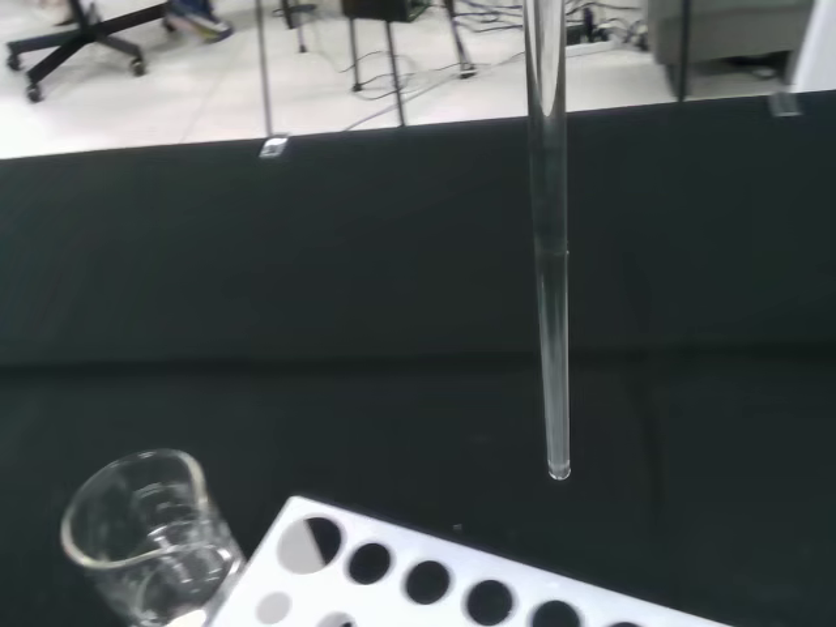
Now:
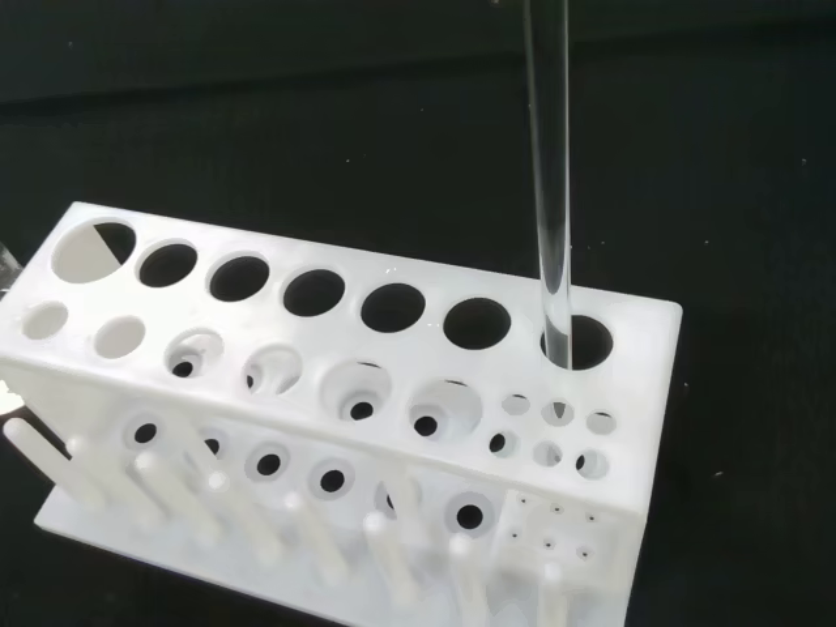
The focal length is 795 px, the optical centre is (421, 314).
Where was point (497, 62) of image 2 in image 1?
[611, 353]
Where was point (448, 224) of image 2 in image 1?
[576, 506]
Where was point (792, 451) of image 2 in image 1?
out of view
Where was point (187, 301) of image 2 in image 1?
[387, 601]
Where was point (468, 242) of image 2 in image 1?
[594, 526]
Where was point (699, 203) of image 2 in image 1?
[799, 507]
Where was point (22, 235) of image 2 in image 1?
[211, 486]
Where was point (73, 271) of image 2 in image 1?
[290, 558]
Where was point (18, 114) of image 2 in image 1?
[207, 370]
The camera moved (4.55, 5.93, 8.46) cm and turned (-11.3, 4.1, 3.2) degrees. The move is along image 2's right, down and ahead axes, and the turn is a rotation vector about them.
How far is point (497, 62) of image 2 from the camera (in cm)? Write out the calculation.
In image 1: (611, 353)
Lens distortion: small
Without the rotation = (611, 353) rotated by (11.3, -4.1, -3.2) degrees = (551, 187)
Parallax in y = 187 - 62 = 125 px
Pixels from centre = 187 - 314 = -127 px
Depth = (focal length * move down - pixels from centre * move ahead) / parallax = (795 * 5.93 - (-127) * 8.46) / 125 = (4714.35 - (-1074.42)) / 125 = 5788.77 / 125 = 46.3 cm
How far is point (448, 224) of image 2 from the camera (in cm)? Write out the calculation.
In image 1: (576, 506)
Lens distortion: small
Without the rotation = (576, 506) rotated by (11.3, -4.1, -3.2) degrees = (520, 337)
Parallax in y = 337 - 224 = 113 px
Pixels from centre = 337 - 314 = 23 px
Depth = (focal length * move down - pixels from centre * move ahead) / parallax = (795 * 5.93 - 23 * 8.46) / 113 = (4714.35 - 194.58) / 113 = 4519.77 / 113 = 40.0 cm
